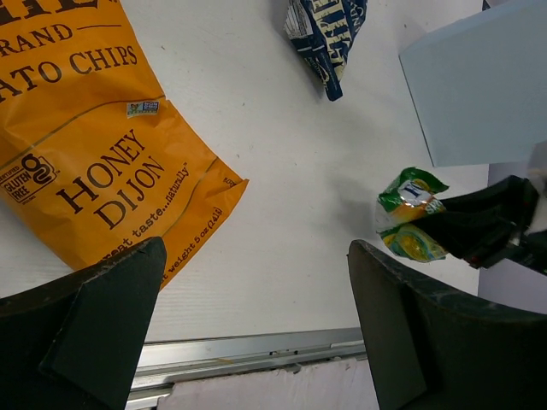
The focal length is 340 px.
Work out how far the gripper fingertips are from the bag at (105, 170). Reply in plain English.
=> Straight-line range from the fingertips to the bag at (105, 170): 5.3 in.
